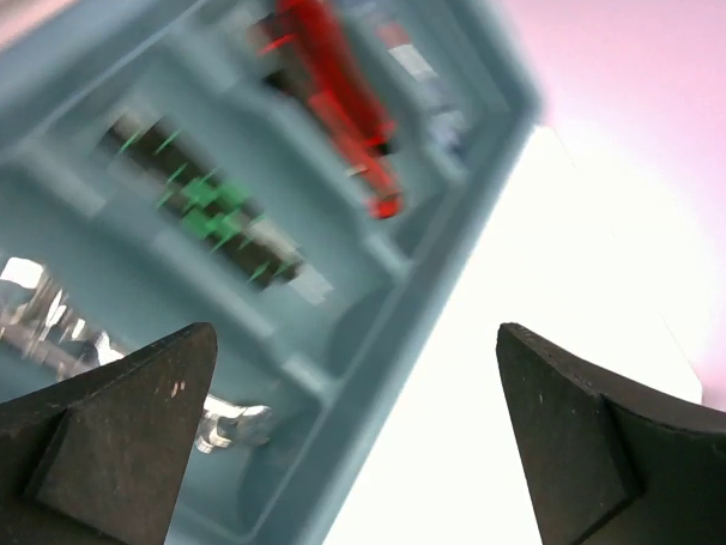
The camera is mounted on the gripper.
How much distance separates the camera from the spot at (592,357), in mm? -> I'd estimate 666 mm.
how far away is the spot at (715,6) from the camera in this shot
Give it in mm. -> Its depth is about 451 mm.
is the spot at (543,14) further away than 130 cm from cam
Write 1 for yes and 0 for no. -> 0
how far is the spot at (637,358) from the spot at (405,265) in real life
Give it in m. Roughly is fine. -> Around 0.57 m, point to point.
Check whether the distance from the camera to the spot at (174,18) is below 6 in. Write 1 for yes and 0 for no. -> 0
